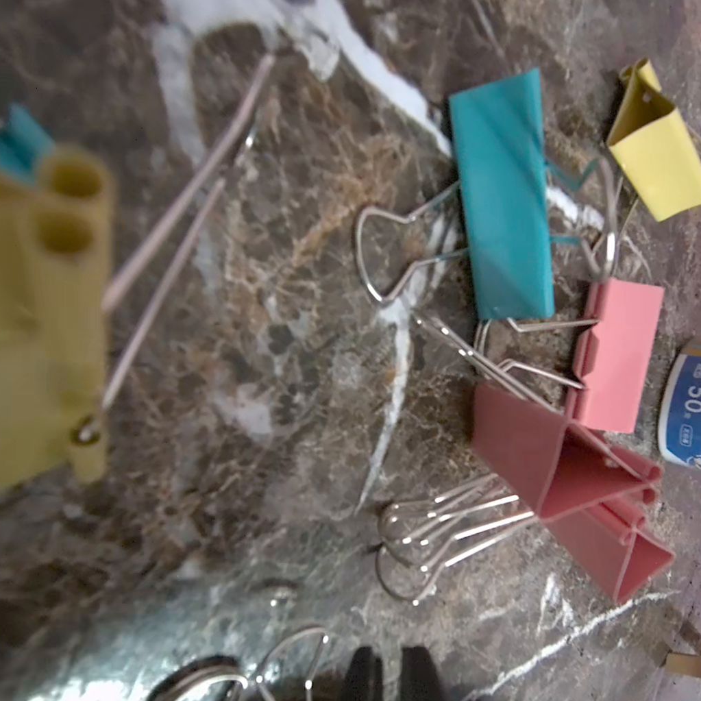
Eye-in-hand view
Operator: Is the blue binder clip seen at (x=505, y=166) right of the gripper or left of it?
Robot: right
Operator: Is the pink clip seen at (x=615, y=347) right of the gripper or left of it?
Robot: right
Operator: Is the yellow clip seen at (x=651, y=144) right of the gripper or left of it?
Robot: right
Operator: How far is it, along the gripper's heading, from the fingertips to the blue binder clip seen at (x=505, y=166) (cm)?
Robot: approximately 5.5 centimeters
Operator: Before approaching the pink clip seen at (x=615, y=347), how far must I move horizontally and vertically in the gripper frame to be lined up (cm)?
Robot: 7.9 centimeters to the right / 3.3 centimeters up
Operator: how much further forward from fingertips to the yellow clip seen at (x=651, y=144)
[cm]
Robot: approximately 10.6 centimeters
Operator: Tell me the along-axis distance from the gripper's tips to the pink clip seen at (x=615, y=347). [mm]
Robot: approximately 93 millimeters
